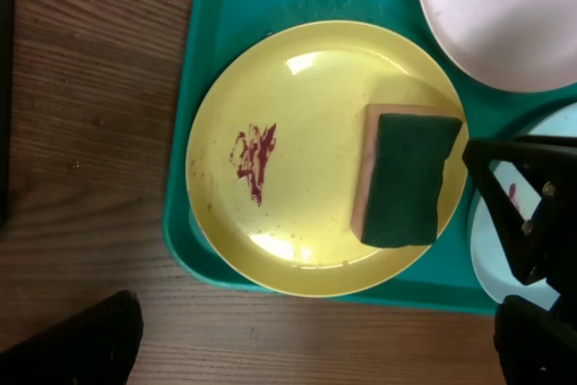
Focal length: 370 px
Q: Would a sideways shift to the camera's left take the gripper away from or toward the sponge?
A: away from
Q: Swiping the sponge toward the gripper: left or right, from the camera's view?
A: left
